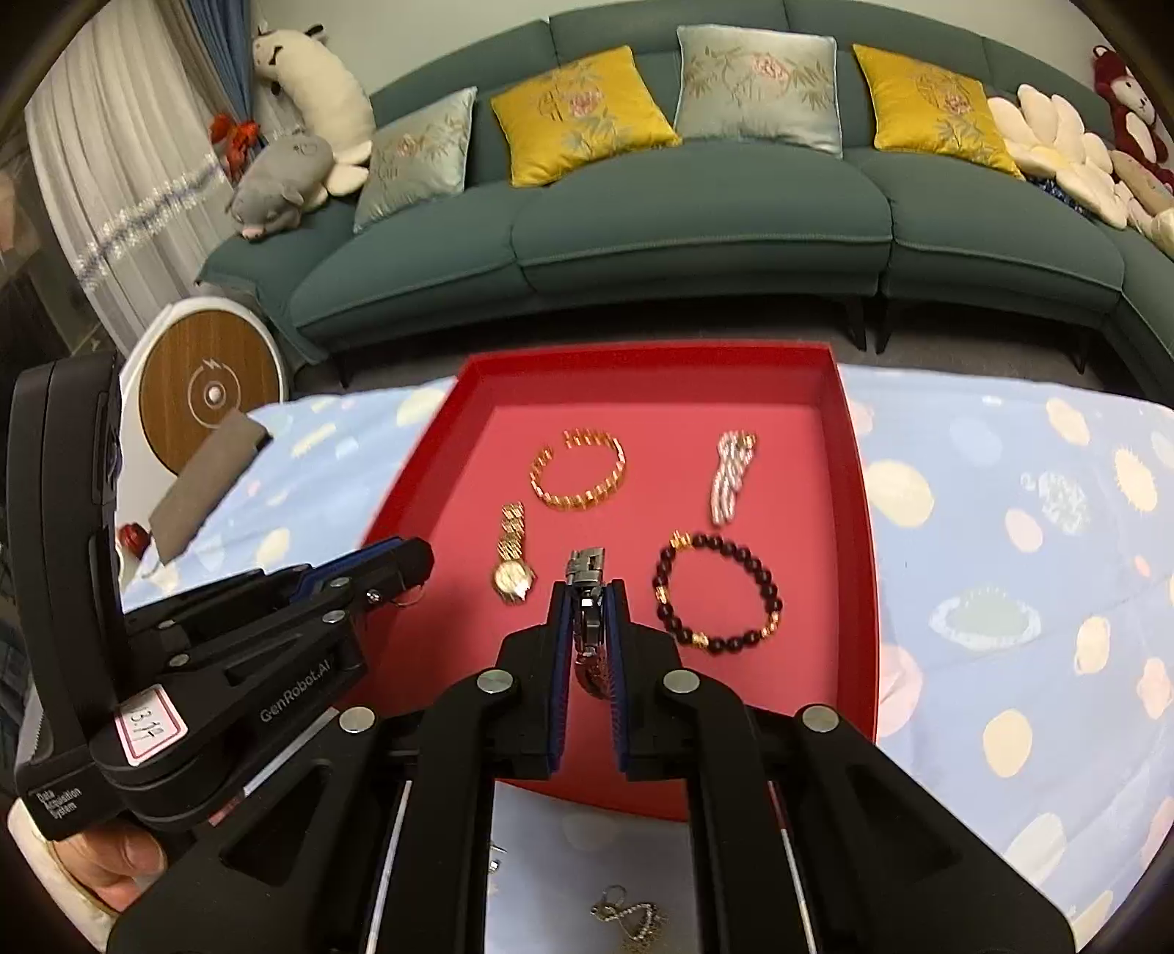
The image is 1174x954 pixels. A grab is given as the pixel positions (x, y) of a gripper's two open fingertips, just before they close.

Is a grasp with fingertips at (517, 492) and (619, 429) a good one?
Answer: Yes

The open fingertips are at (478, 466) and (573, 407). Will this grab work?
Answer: No

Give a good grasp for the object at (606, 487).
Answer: [[517, 492], [638, 444]]

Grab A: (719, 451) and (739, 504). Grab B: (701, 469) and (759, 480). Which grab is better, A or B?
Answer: B

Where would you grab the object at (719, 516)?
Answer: [[696, 469], [763, 484]]

